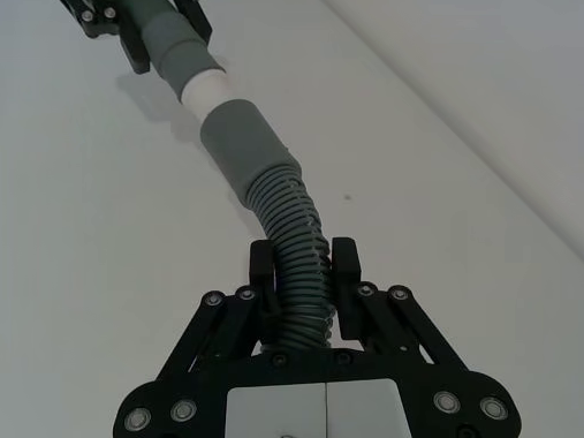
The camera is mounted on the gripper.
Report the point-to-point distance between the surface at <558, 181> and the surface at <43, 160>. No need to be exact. Around 15 inches
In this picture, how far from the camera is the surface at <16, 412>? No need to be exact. Around 8 inches
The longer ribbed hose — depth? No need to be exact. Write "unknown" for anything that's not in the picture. Around 7 inches
